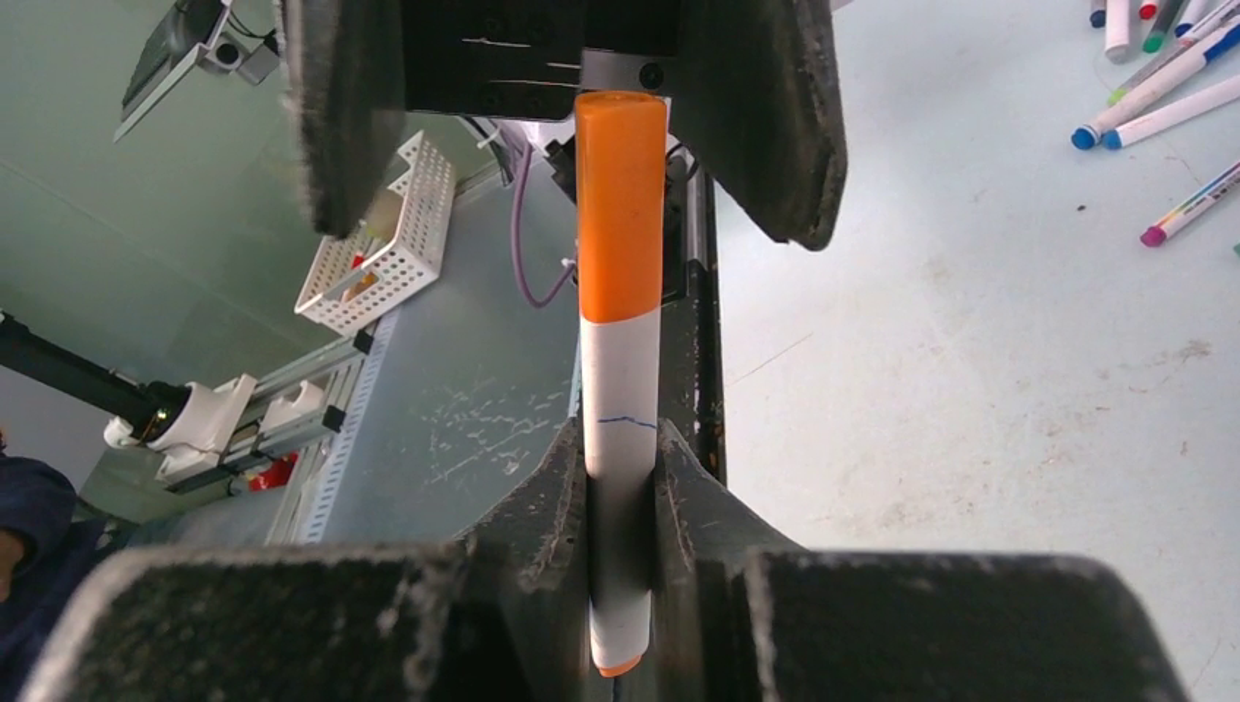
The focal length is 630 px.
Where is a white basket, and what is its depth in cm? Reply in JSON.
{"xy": [402, 266], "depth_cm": 83.7}
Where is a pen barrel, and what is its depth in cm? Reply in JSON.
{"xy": [622, 117], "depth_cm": 7.7}
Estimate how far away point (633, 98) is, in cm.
8.1
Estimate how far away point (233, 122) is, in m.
1.29
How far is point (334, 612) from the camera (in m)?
0.03
